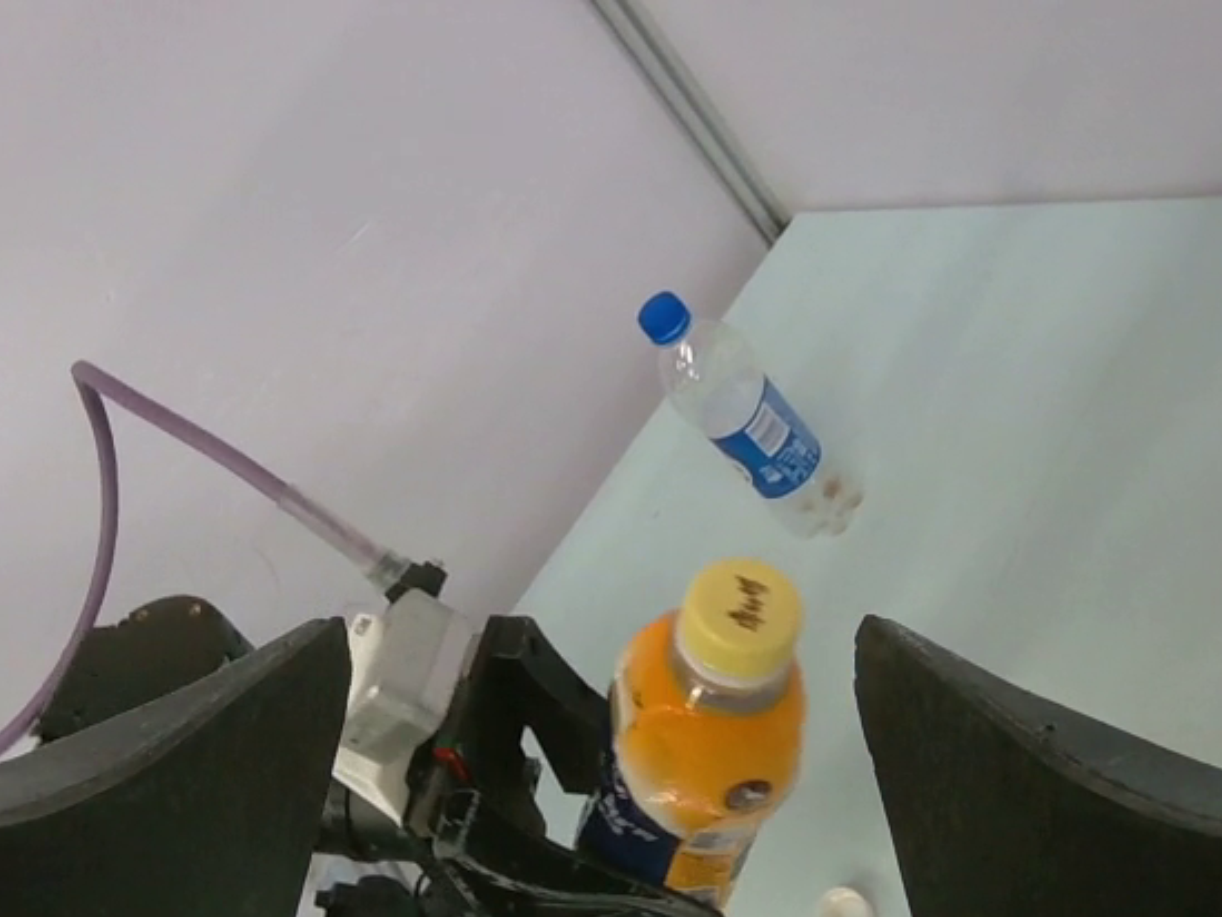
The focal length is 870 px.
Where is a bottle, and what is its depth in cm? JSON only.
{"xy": [708, 691], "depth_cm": 22.1}
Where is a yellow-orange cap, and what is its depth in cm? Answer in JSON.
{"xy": [742, 613], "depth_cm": 21.1}
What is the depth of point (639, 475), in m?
0.876
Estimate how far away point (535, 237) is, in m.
0.856
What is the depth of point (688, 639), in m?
0.215
